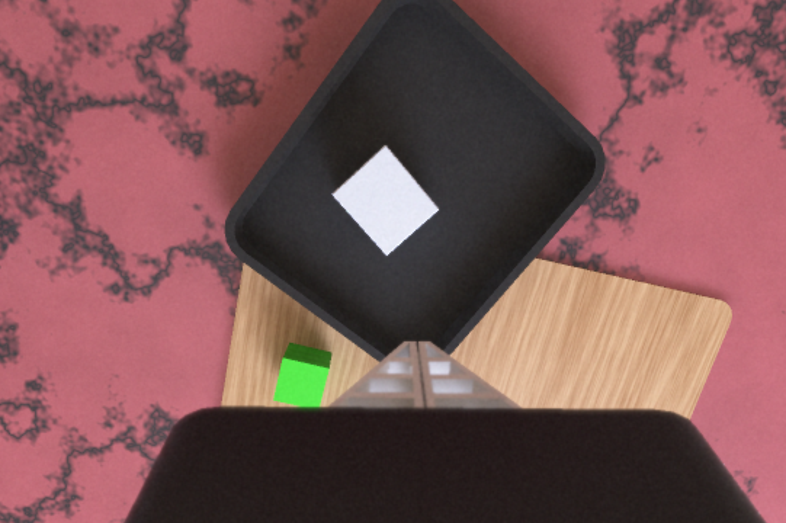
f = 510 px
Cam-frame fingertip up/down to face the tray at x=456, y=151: up
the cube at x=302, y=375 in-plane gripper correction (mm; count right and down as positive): -57, 91
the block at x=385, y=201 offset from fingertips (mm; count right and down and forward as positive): -10, -5, 118
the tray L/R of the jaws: right
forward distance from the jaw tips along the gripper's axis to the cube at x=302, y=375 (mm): 101
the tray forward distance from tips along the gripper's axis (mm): 161
